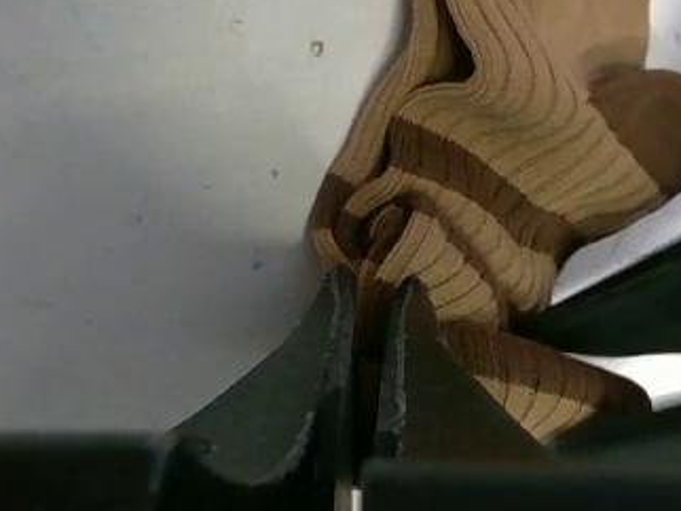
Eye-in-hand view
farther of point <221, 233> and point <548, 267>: point <548, 267>
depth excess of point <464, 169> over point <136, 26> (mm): 40
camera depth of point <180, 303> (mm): 144
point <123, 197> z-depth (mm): 129
